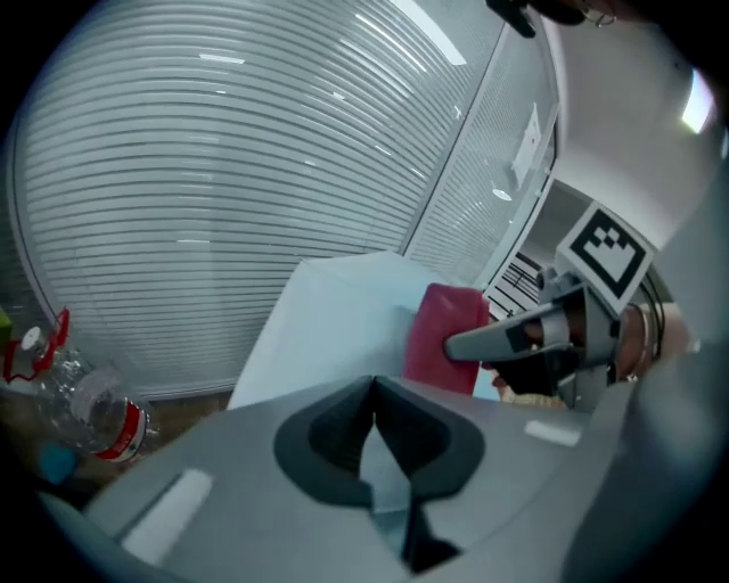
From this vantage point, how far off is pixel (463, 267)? About 1063 millimetres
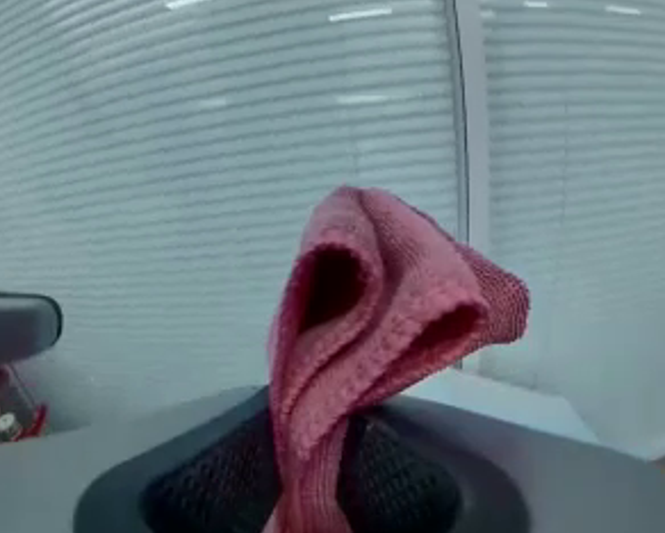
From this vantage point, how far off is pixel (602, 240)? About 533 millimetres
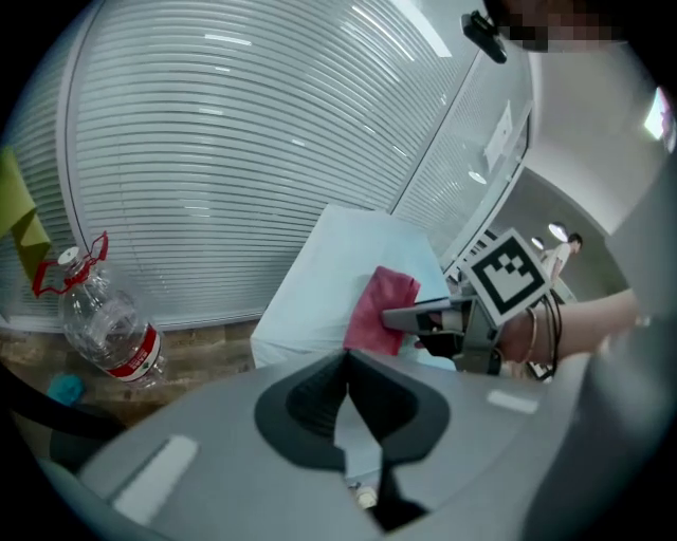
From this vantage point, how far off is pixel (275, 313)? About 238 millimetres
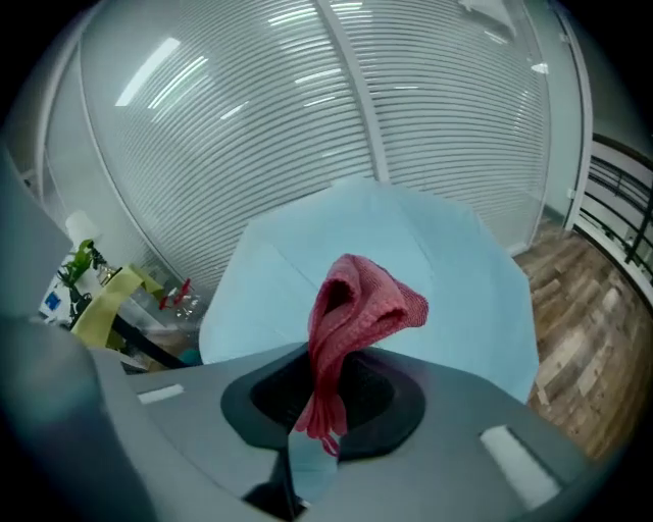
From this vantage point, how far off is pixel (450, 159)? About 406 millimetres
